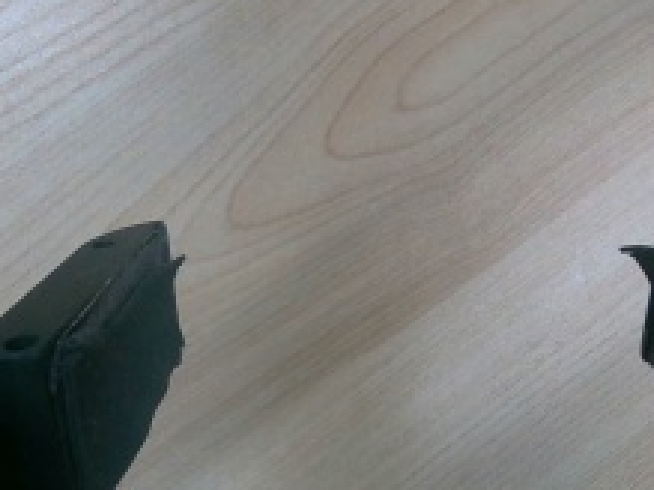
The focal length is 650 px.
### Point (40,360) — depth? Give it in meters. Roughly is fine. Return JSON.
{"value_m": 0.07}

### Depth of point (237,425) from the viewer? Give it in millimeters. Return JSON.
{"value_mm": 159}

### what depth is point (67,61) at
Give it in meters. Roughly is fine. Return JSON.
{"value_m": 0.16}

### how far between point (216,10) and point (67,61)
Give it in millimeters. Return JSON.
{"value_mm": 37}

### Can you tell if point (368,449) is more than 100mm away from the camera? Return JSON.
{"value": true}

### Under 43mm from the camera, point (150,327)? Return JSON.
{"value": false}

